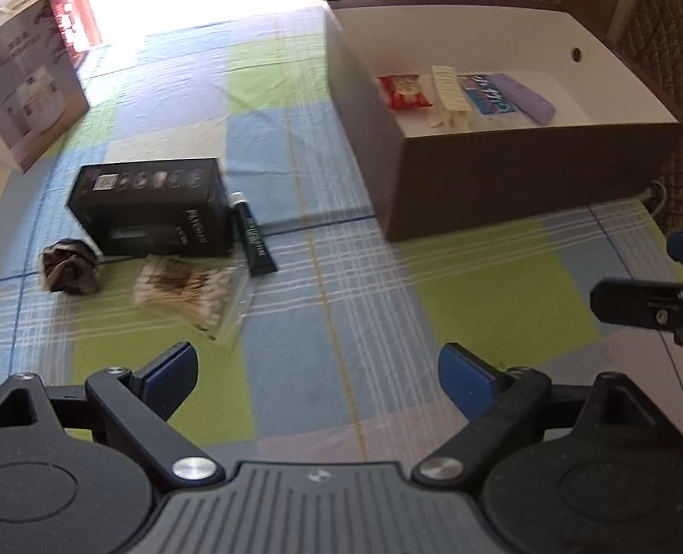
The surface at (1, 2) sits 28.6 cm from the camera.
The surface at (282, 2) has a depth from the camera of 147.6 cm.
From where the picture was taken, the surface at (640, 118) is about 37.6 cm away.
